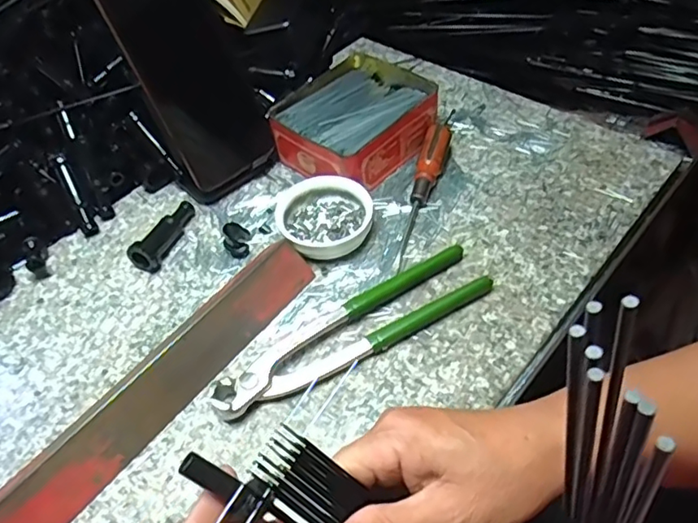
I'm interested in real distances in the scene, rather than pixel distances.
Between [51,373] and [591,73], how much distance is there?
0.53 meters

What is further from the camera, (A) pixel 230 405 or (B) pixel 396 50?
(B) pixel 396 50

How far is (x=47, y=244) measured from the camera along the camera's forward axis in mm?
491

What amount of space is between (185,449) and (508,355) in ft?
0.69

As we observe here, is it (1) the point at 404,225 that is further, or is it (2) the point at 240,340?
(1) the point at 404,225

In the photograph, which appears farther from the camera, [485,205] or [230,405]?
[485,205]

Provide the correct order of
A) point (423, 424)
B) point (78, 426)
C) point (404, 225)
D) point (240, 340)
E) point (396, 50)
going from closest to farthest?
point (423, 424), point (78, 426), point (240, 340), point (404, 225), point (396, 50)

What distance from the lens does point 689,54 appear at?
54.3 centimetres

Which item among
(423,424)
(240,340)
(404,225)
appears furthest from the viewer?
(404,225)

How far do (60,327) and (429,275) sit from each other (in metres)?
0.27

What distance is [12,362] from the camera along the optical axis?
0.41m

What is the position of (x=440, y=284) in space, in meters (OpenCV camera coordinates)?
(0.066, 0.017, 0.420)

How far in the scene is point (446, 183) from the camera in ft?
1.59

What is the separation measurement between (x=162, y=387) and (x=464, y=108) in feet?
1.23

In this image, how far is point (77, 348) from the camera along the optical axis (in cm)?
40.9

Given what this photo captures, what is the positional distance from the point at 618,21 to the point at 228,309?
463mm

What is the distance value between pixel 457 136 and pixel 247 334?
27.0 cm

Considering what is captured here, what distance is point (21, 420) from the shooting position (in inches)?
14.83

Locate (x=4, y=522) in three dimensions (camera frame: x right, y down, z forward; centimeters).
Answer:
(-18.7, 14.2, 31.6)

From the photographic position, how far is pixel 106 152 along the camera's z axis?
19.40 inches

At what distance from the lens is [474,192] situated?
47.9 cm

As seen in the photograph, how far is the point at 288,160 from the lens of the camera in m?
0.52

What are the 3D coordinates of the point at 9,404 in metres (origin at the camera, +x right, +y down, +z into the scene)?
(-0.225, 0.095, 0.385)
